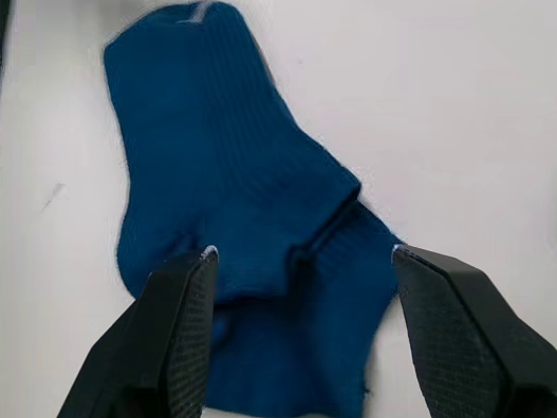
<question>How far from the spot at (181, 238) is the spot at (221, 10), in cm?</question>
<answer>Roughly 13.3 cm.</answer>
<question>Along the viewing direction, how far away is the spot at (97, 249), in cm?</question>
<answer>Estimated at 17.6 cm.</answer>
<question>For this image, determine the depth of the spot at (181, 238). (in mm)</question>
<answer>172 mm.</answer>
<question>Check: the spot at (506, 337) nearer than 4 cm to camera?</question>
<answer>no</answer>
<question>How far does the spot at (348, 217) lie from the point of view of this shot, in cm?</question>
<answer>The spot at (348, 217) sits about 15.6 cm away.</answer>
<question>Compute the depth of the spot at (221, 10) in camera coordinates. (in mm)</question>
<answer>Roughly 226 mm.</answer>
